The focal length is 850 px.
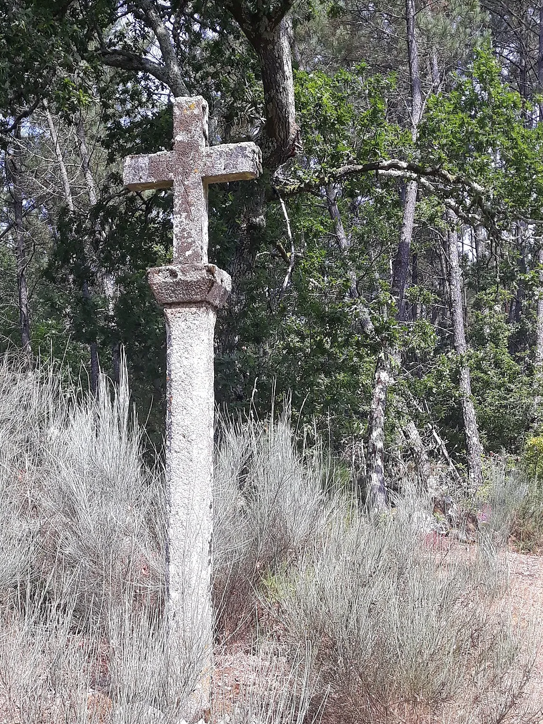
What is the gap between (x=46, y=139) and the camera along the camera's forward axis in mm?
20384

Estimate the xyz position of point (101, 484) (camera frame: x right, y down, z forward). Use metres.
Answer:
(-1.03, 0.75, 5.09)

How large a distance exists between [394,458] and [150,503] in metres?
4.74

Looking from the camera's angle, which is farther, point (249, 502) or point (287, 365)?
point (287, 365)

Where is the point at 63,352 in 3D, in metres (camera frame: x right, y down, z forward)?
(-3.08, -0.13, 12.50)

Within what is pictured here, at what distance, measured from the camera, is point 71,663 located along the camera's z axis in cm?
249

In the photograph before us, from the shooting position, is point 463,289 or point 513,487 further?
point 463,289

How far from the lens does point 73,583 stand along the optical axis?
3894 millimetres

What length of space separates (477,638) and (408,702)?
660mm

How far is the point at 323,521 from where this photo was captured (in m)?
5.49

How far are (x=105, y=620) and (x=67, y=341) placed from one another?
12.9 meters

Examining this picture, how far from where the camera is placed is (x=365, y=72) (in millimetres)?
10422

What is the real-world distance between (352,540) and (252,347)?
5.31 metres

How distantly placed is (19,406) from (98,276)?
5.21 m

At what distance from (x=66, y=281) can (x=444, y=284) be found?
633 inches

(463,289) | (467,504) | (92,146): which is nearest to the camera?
(467,504)

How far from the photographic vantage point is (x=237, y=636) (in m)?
4.66

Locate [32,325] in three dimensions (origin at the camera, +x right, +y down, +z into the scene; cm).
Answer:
(-633, -96, 2238)

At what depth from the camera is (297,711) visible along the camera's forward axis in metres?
3.44

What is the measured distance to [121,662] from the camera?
247 centimetres

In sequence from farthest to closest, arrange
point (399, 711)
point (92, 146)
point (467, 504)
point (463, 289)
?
point (463, 289), point (92, 146), point (467, 504), point (399, 711)

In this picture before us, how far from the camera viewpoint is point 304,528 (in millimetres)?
5403

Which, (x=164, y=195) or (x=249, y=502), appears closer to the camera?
(x=249, y=502)
